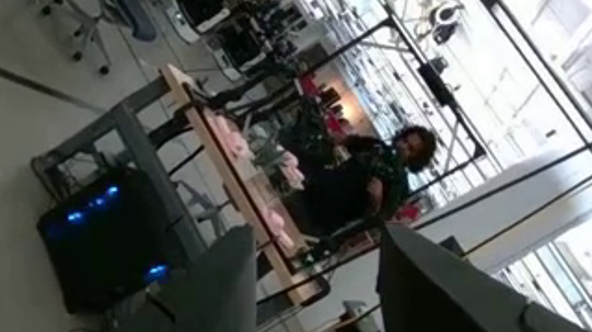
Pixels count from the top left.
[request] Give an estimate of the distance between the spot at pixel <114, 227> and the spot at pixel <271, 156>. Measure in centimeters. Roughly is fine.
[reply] 84 centimeters
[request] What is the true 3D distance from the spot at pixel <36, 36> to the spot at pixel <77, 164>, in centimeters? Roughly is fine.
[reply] 117 centimeters
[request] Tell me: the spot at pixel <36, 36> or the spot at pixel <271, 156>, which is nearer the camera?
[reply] The spot at pixel <271, 156>
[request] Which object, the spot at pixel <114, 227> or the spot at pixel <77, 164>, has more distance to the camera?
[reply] The spot at pixel <77, 164>
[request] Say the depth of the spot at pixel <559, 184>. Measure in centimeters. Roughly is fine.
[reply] 328 centimeters
